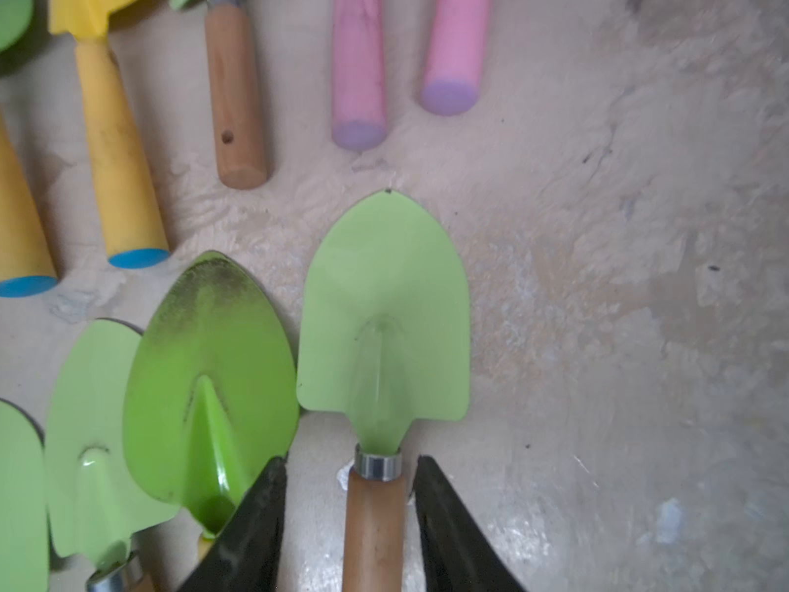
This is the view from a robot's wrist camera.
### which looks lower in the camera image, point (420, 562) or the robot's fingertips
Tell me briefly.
In the camera image, point (420, 562) appears lower than the robot's fingertips.

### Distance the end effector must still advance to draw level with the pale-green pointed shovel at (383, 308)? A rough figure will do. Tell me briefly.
65 millimetres or so.

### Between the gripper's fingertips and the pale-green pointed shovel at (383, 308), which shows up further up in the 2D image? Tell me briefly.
In the 2D image, the pale-green pointed shovel at (383, 308) appears further up.

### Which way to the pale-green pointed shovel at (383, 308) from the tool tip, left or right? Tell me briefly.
right

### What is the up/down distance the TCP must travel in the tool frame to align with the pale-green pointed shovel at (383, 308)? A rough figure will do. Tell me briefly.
Move 18 millimetres up.

